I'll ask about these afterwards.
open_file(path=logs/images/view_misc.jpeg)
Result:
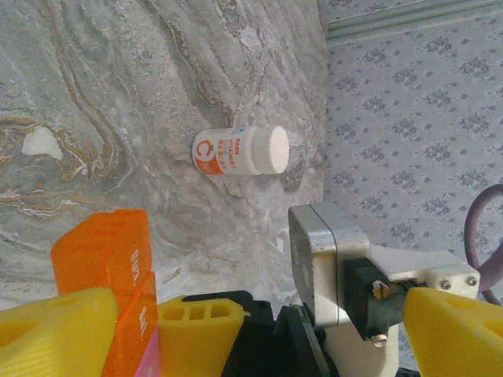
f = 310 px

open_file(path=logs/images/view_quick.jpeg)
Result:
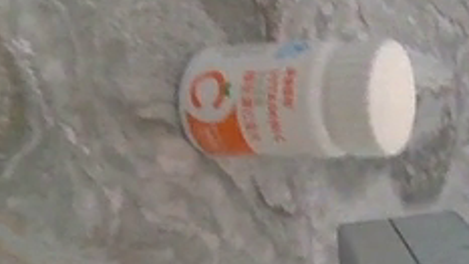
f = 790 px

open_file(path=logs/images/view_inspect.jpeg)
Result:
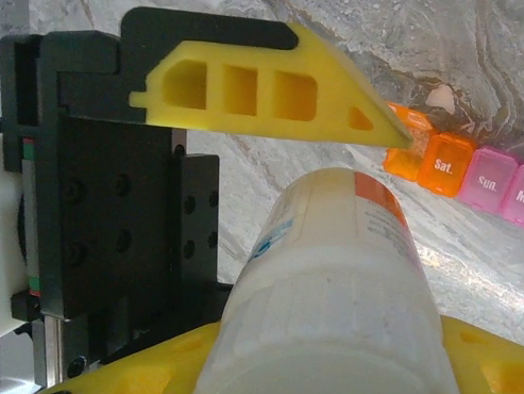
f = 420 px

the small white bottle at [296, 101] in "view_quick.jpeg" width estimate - 42 mm
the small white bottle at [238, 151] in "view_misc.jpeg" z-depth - 264 mm
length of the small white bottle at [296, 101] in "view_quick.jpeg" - 91 mm
